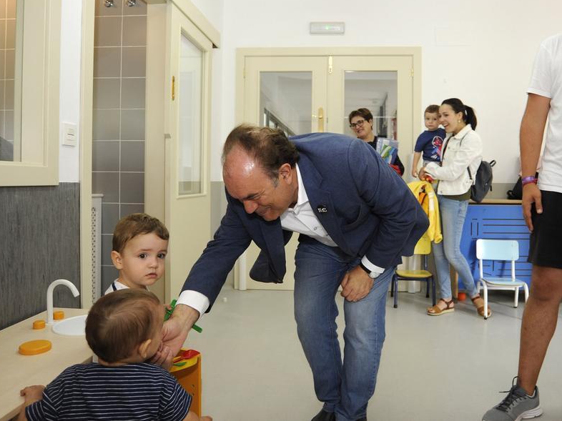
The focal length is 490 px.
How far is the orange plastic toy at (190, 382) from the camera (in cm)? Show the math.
Opposite edges: (192, 349), (191, 411)
Real size ≈ 17.7 cm
Size in pixels = √((192 - 191)² + (411 - 349)²) = 62 px
Depth = focal length · real size / size in pixels = 490 · 17.7 / 62 = 139.9 cm
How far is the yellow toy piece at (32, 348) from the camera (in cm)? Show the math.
Opposite edges: (17, 349), (52, 345)
Real size ≈ 8.9 cm
Size in pixels = √((52 - 17)² + (349 - 345)²) = 35 px
Depth = focal length · real size / size in pixels = 490 · 8.9 / 35 = 124.6 cm
